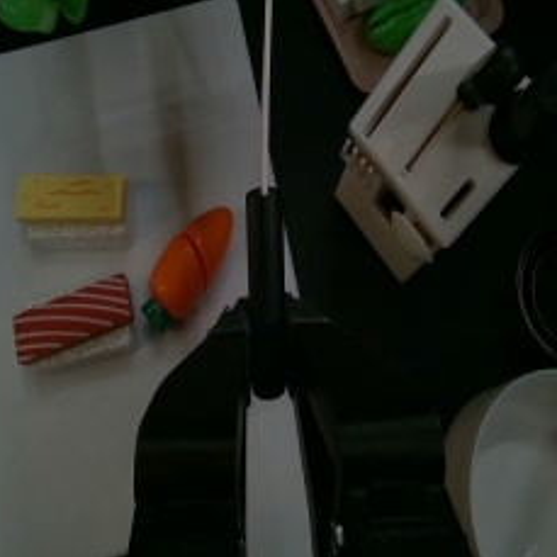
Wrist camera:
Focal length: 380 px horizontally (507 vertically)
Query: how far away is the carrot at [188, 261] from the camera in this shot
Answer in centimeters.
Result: 27.1
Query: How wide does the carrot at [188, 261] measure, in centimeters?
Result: 3.6
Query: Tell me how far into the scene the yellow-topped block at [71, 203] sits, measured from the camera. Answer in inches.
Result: 11.2
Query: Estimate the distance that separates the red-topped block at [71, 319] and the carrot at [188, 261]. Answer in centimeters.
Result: 8.6
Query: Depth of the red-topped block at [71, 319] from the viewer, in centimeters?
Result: 26.4
